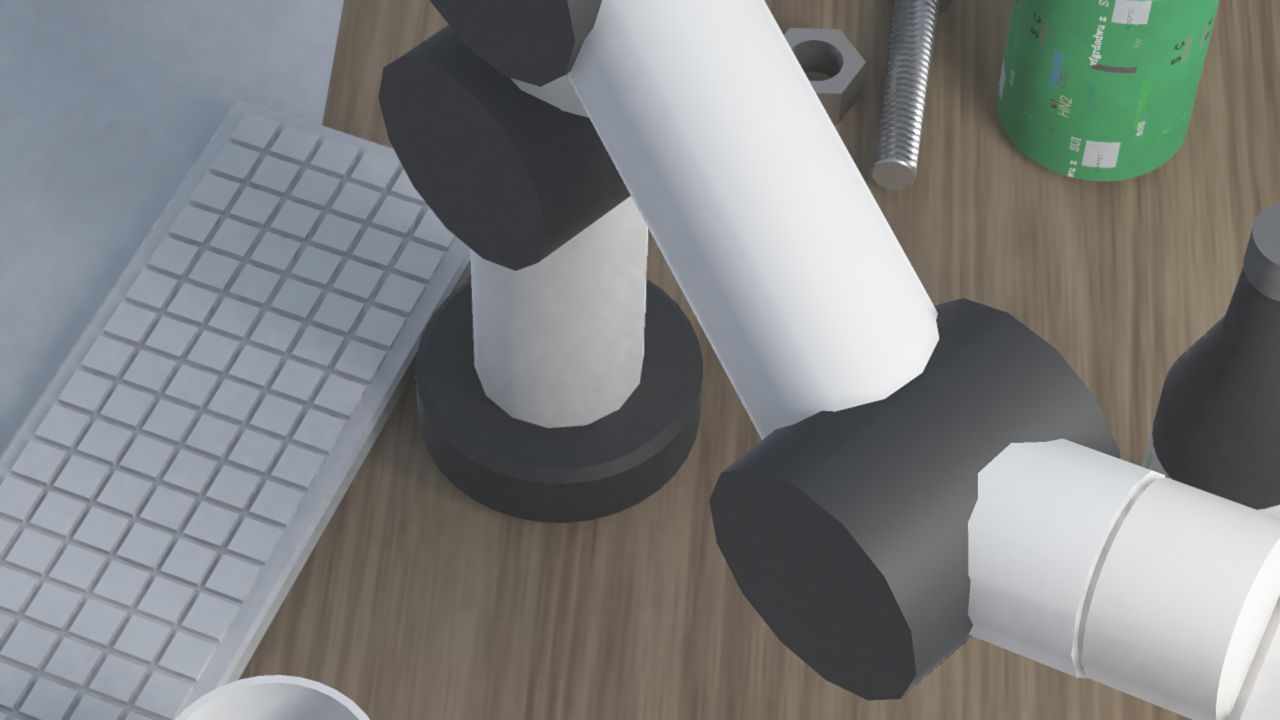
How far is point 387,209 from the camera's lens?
1.274 m

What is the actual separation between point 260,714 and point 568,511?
0.637ft

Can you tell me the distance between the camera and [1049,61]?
1.264m

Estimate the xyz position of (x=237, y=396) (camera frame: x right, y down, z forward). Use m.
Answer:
(-0.162, 0.015, 1.213)

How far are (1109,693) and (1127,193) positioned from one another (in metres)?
0.254

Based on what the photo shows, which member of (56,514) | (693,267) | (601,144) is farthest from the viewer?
(56,514)

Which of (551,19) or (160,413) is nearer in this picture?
(551,19)

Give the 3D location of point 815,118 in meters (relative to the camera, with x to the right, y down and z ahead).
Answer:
(0.055, -0.076, 0.950)

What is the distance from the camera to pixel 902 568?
0.887 meters

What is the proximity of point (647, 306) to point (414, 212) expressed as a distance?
118 mm

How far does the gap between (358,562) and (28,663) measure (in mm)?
134

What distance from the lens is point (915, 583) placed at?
89.0 cm

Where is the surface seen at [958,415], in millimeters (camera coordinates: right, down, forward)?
(96, 17, 910)

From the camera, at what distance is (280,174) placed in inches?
50.58

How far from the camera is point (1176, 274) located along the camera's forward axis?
1.283 meters

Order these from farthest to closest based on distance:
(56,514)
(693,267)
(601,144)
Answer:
(56,514) > (601,144) > (693,267)

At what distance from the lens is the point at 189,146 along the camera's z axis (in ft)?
4.318

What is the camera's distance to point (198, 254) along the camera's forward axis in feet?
4.137

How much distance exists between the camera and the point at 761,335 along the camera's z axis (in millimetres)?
930

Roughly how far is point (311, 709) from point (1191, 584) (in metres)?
0.319

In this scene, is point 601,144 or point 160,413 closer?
point 601,144

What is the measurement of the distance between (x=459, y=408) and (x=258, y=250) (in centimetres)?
13.0
